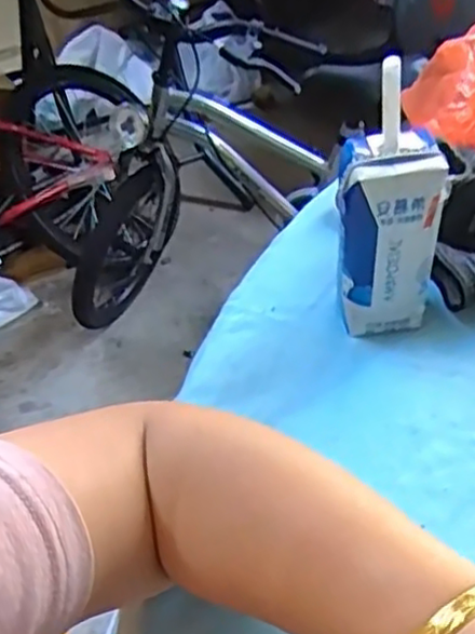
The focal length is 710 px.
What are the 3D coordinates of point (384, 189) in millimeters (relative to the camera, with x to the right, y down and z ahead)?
(74, -59, 384)

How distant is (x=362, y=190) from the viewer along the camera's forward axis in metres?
0.39

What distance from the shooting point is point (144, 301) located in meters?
1.98

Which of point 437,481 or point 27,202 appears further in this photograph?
point 27,202

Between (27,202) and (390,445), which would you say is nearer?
(390,445)

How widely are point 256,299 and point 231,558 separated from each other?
0.25 metres

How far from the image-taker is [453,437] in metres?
0.38

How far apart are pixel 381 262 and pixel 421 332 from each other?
0.06 m

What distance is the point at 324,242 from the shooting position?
1.677ft

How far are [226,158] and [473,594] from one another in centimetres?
151.7

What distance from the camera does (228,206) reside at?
87.74 inches

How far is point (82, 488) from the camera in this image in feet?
0.84

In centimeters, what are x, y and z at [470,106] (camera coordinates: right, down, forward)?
(17.1, -14.7, 58.1)

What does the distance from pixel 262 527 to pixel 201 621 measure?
84mm

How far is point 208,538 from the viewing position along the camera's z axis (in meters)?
0.25

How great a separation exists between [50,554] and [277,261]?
0.32 m

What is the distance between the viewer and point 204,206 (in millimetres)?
2233

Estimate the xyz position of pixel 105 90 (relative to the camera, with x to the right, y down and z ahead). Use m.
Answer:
(-0.364, -0.591, 2.142)

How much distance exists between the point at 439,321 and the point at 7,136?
1.69 m

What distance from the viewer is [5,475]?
0.24 meters
